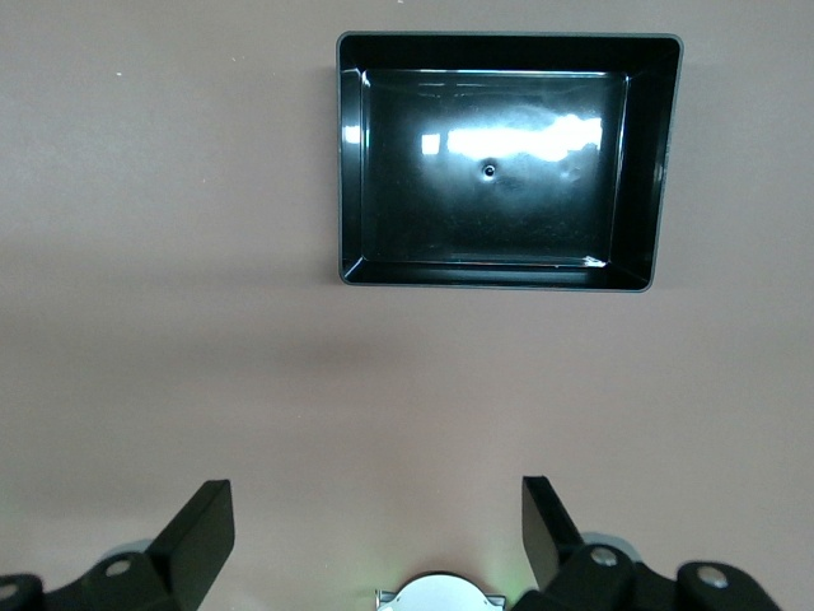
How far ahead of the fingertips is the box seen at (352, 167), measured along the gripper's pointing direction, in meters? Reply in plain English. Around 0.408 m forward.
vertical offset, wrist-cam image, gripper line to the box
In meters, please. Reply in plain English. Should be 0.170 m up.
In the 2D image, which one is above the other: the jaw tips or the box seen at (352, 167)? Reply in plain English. The box seen at (352, 167) appears above the jaw tips in the 2D image.
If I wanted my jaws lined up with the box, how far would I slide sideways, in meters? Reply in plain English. For the box: 0.049 m to the left.
